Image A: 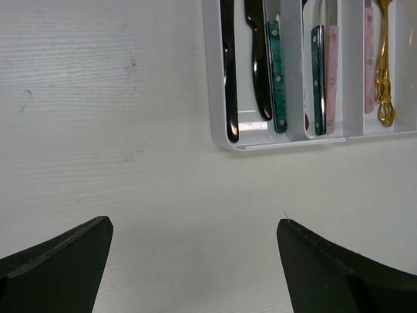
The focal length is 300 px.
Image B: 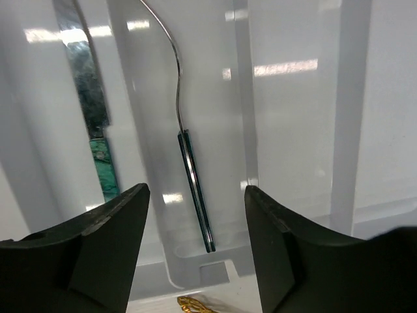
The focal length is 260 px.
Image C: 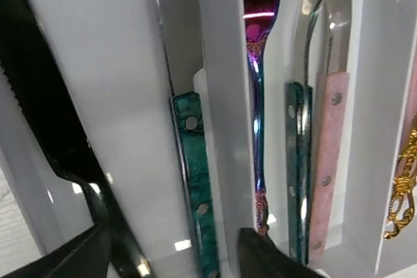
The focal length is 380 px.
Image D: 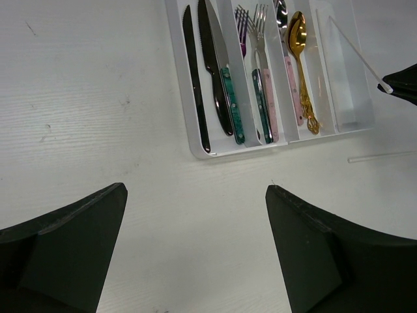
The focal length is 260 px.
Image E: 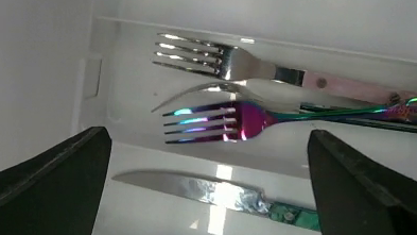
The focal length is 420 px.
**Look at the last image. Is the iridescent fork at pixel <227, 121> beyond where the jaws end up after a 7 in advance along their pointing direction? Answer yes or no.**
no

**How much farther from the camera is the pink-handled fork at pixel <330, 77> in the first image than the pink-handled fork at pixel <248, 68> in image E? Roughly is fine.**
2 in

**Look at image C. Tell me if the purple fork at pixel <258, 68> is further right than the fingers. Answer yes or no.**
yes

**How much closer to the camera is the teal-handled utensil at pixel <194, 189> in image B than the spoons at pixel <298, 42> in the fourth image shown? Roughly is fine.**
8 in

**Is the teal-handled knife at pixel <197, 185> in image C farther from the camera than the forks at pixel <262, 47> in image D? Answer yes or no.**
no

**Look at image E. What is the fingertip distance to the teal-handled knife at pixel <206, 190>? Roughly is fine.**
6 in

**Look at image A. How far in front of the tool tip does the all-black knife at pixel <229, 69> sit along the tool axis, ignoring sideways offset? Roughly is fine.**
8 in

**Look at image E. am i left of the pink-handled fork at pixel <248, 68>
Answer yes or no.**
yes

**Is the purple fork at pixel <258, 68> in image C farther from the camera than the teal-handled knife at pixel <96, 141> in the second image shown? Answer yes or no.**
no

